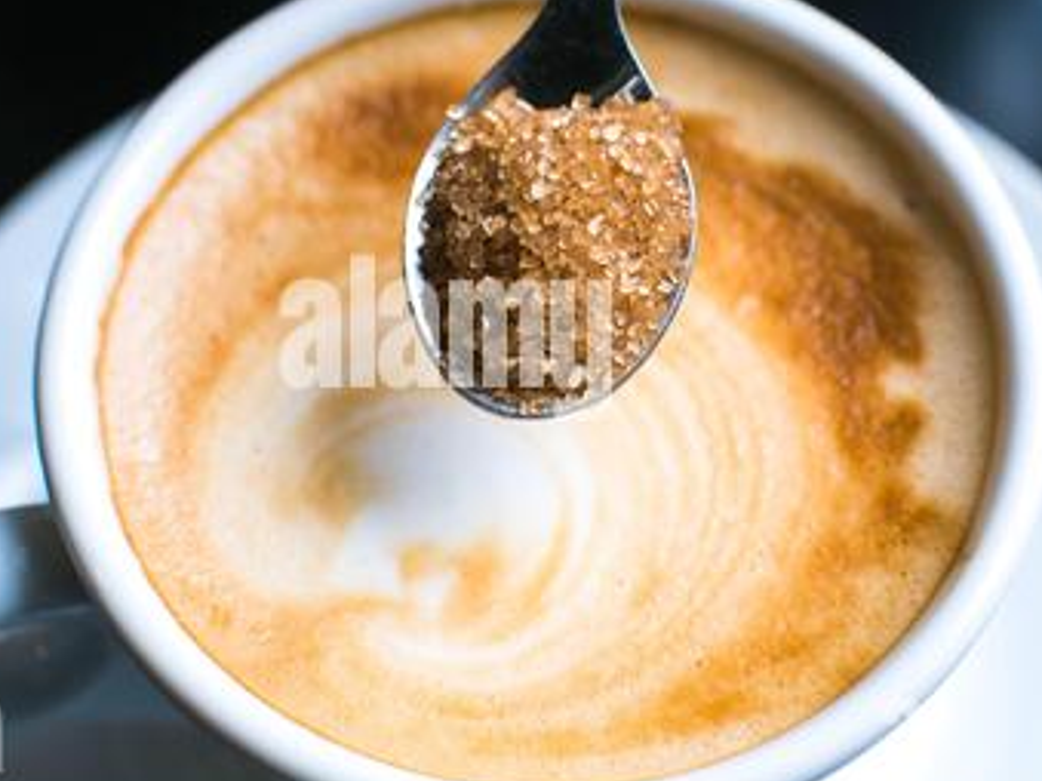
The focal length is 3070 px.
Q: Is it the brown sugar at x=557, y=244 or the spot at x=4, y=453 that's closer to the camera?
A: Checking the brown sugar at x=557, y=244 against the spot at x=4, y=453, the one with less depth is the brown sugar at x=557, y=244.
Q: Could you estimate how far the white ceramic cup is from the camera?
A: The photo places the white ceramic cup at a depth of 266 millimetres.
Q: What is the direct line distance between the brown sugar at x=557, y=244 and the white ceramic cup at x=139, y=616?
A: The vector from the brown sugar at x=557, y=244 to the white ceramic cup at x=139, y=616 has a length of 48 millimetres.
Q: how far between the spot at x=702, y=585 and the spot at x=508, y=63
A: The distance of the spot at x=702, y=585 from the spot at x=508, y=63 is about 54 millimetres.
